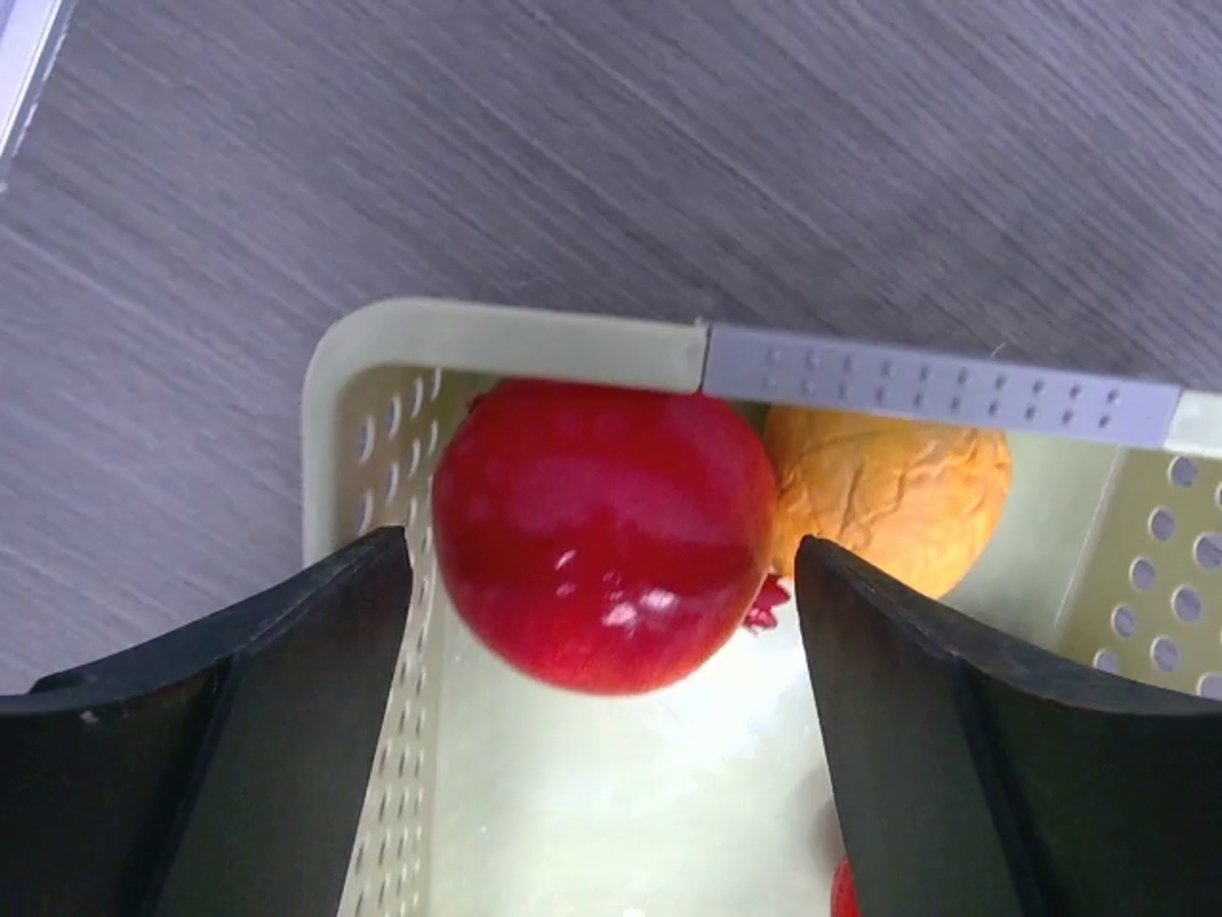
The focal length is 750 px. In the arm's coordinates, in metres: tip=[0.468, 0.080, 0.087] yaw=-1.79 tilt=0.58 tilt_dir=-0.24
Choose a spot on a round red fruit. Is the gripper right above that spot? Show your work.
Round red fruit: pixel (604, 514)
Going straight down, the gripper lands at: (600, 546)
Offset right in the image ≈ 0.001 m
Offset up in the image ≈ 0.011 m
Image right, in the arm's axes = (cos(yaw), sin(yaw)) = (cos(-1.79), sin(-1.79)) = (-0.217, -0.976)
Image up, in the arm's axes = (-sin(yaw), cos(yaw)) = (0.976, -0.217)
Move = offset right × image right + offset up × image up = 0.001 × (-0.217, -0.976) + 0.011 × (0.976, -0.217) = (0.011, -0.003) m
Target = tip + move = (0.468, 0.080) + (0.011, -0.003) = (0.479, 0.077) m
Length of the move = √(0.011² + (-0.003)²) = 0.011 m
Lined up (within 0.02 m)? 0.011 < 0.02, so yes
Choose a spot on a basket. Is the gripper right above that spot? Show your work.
Basket: pixel (524, 797)
Going straight down, the gripper lands at: (600, 546)
Offset right in the image ≈ -0.025 m
Offset up in the image ≈ -0.123 m
Image right, in the arm's axes = (cos(yaw), sin(yaw)) = (cos(-1.79), sin(-1.79)) = (-0.217, -0.976)
Image up, in the arm's axes = (-sin(yaw), cos(yaw)) = (0.976, -0.217)
Move = offset right × image right + offset up × image up = -0.025 × (-0.217, -0.976) + (-0.123) × (0.976, -0.217) = (-0.115, 0.051) m
Target = tip + move = (0.468, 0.080) + (-0.115, 0.051) = (0.353, 0.131) m
Length of the move = √((-0.115)² + 0.051²) = 0.126 m
Lined up (within 0.02 m)? 0.126 ≥ 0.02, so no
